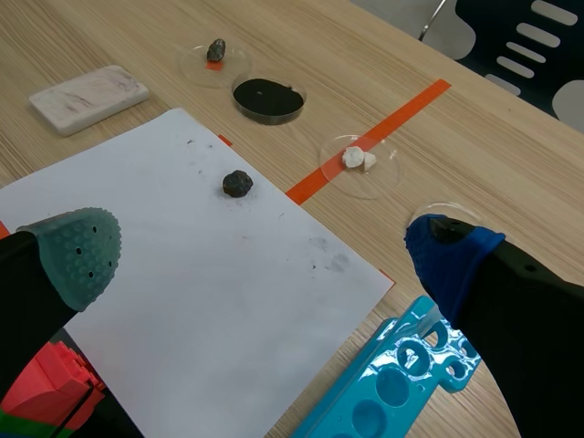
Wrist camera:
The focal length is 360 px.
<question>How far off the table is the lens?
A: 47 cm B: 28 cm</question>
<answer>B</answer>
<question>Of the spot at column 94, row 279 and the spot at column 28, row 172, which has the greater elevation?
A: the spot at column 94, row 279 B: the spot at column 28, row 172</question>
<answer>A</answer>
